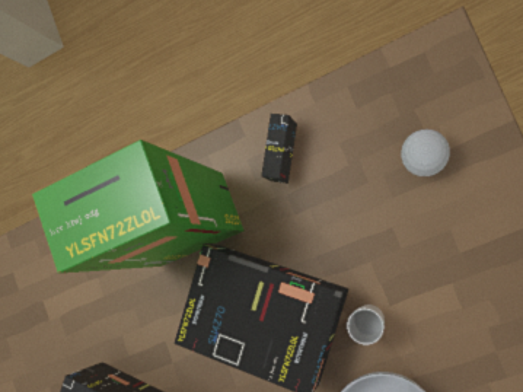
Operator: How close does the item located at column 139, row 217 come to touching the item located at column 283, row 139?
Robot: Roughly 5 cm.
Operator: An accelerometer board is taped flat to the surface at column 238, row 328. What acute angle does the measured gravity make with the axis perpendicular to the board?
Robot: Roughly 0°.
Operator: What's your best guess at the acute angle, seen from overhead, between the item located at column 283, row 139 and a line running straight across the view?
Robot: Roughly 81°.
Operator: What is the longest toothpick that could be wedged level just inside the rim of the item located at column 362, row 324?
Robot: Roughly 3 cm.
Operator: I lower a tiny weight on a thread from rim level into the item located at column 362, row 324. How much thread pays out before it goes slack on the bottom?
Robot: Roughly 4 cm.
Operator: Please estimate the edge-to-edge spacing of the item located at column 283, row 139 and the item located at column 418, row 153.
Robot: Roughly 11 cm.
